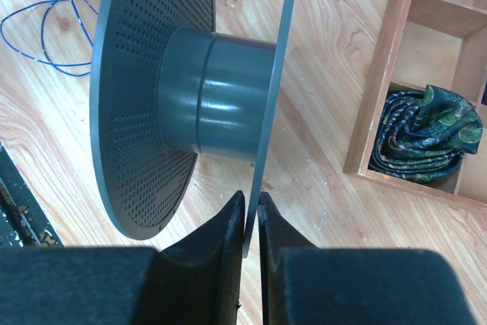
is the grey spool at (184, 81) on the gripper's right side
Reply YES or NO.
NO
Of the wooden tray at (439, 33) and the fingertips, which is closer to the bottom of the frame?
The fingertips
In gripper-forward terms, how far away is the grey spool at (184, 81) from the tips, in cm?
4.1 cm
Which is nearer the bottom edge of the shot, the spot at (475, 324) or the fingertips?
The spot at (475, 324)
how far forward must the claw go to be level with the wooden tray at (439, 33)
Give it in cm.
21.9 cm
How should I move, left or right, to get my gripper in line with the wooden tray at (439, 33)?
Right
